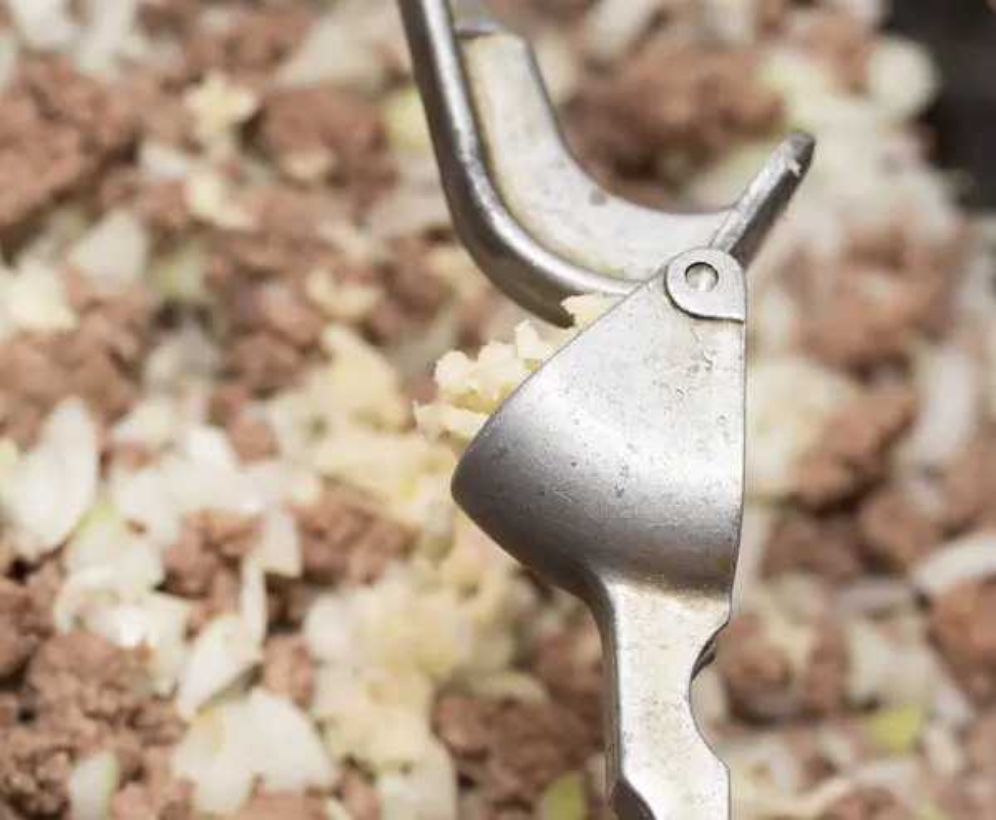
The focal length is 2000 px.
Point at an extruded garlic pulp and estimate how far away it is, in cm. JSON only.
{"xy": [497, 372], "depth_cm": 20.7}
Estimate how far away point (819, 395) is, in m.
0.301
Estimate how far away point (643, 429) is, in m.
0.197
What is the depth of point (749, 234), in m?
0.209
